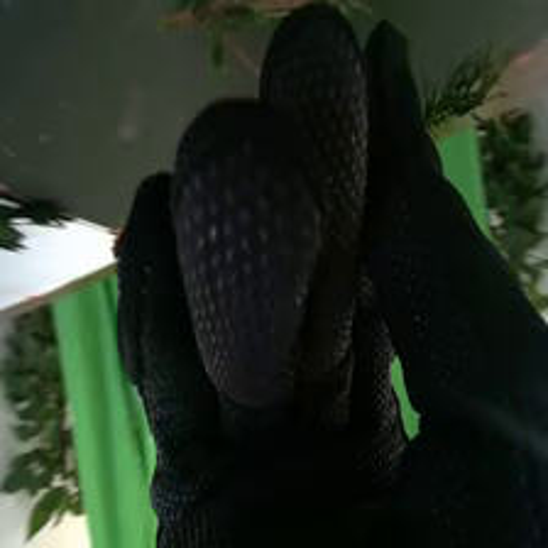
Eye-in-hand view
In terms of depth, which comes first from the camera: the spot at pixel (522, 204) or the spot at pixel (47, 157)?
spot at pixel (47, 157)
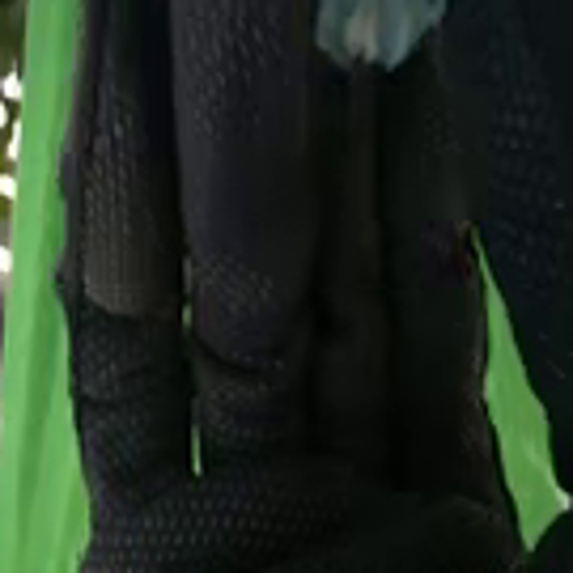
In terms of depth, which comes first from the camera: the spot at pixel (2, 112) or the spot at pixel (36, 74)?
spot at pixel (36, 74)
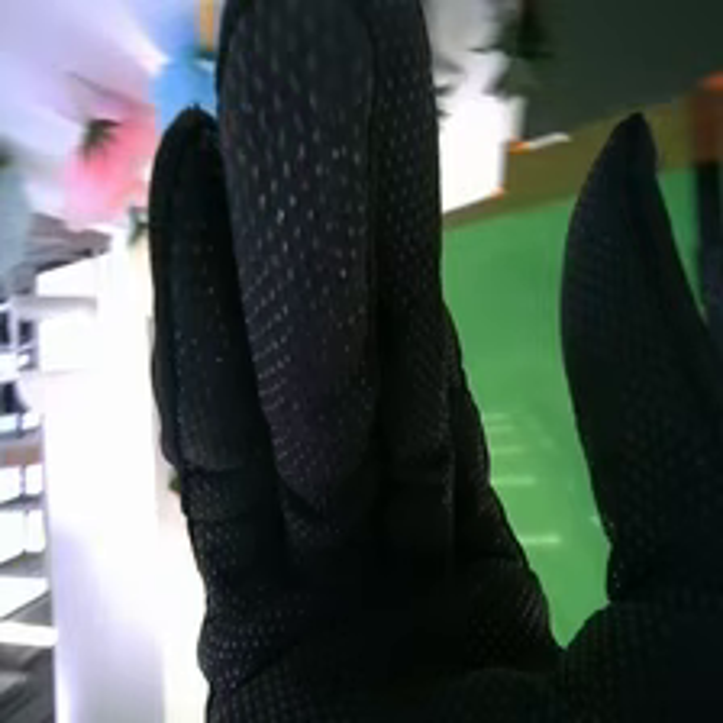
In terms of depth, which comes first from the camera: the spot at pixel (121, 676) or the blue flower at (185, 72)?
blue flower at (185, 72)
